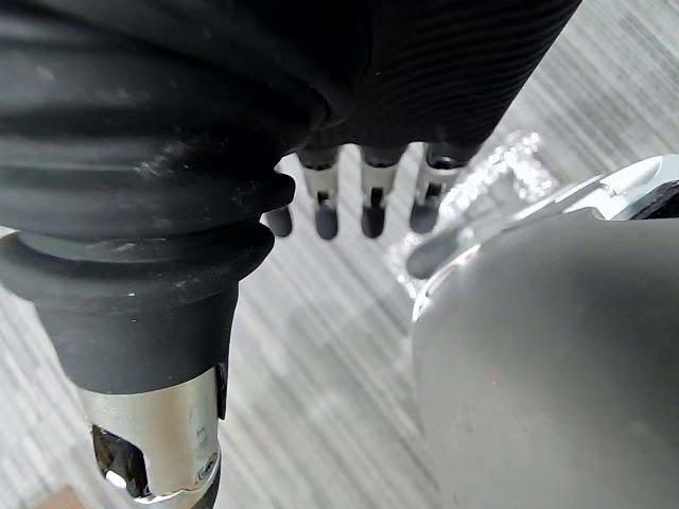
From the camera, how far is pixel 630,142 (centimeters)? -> Approximately 51.0 cm.
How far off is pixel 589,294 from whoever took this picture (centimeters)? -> Approximately 15.6 cm.
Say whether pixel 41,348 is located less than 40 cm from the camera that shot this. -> No.
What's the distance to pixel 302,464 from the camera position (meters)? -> Approximately 0.618 m.
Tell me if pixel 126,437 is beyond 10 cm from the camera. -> No.
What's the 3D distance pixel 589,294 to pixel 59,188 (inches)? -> Approximately 7.8 in.
